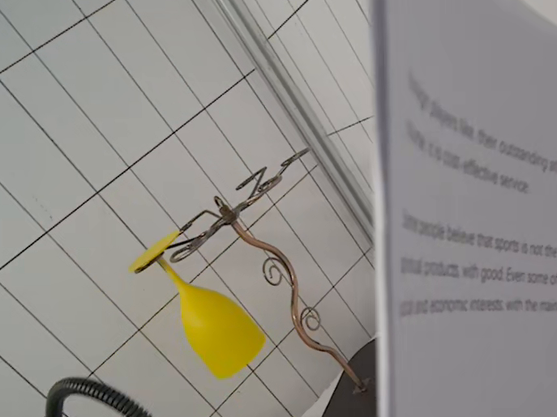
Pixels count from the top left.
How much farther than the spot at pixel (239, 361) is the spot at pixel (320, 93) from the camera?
My estimate is 18.5cm.
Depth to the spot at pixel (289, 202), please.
The camera is 93.5cm from the spot at pixel (289, 202).
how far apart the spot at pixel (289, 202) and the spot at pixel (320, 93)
Roughly 16.9cm in a straight line.
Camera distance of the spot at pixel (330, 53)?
I'd estimate 79.6cm.
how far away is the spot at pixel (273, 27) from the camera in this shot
That's 87.6cm.
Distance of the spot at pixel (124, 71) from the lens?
The depth is 86.1cm.
